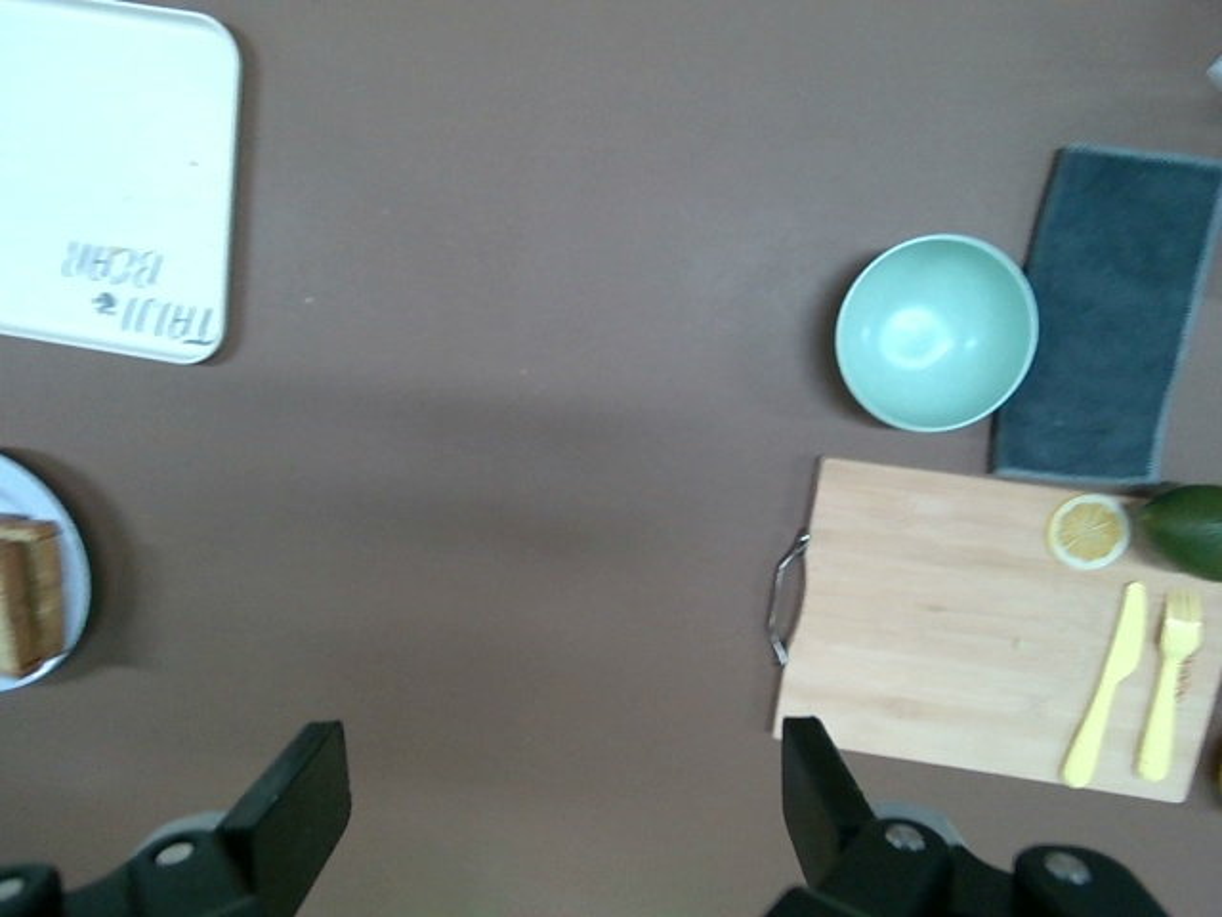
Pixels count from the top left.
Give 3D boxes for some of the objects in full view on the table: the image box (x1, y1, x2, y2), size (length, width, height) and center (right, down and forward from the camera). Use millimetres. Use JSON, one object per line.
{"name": "mint green bowl", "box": [834, 235, 1039, 432], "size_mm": [132, 129, 46], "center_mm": [228, -90, 531]}

